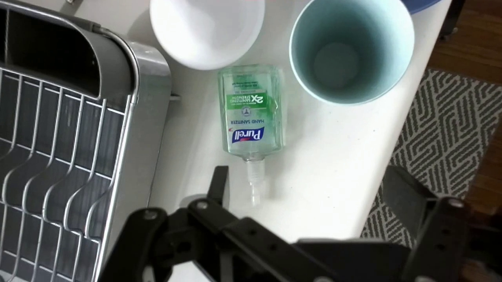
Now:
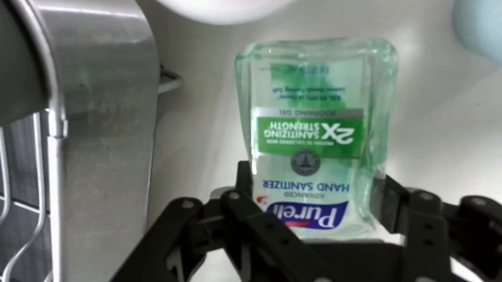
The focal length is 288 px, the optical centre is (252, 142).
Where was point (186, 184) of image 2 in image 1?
[179, 162]
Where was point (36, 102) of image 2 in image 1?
[129, 90]
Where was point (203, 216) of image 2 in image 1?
on the gripper
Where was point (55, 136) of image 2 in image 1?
[133, 103]
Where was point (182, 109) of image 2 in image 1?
[180, 115]
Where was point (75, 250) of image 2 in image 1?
[128, 161]
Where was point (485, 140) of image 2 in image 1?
[336, 131]
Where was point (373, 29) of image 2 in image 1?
[278, 75]
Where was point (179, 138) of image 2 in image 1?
[177, 133]
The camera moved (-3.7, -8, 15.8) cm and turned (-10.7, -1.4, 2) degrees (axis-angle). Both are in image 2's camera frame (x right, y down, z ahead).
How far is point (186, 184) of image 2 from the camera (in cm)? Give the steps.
In image 1: (179, 162)
Lens distortion: small
Without the rotation = (179, 162) rotated by (10.7, 1.4, -2) degrees = (186, 110)
Disparity in y = 110 - 184 = -74 px
Pixels from centre = 110 - 142 = -32 px
Depth = (focal length * move down - pixels from centre * move ahead) / disparity = (288 * (-8) - (-32) * 15.8) / (-74) = (-2304 - (-505.6)) / (-74) = -1798.4 / (-74) = 24.3 cm
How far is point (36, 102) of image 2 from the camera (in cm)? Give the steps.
In image 1: (129, 90)
Lens distortion: small
Without the rotation = (129, 90) rotated by (10.7, 1.4, -2) degrees = (128, 37)
Disparity in x = 128 - 36 = 92 px
Pixels from centre = 128 - 252 = -124 px
Depth = (focal length * move right - pixels from centre * move ahead) / disparity = (288 * (-3.7) - (-124) * 15.8) / 92 = (-1065.6 - (-1959.2)) / 92 = 893.6 / 92 = 9.7 cm
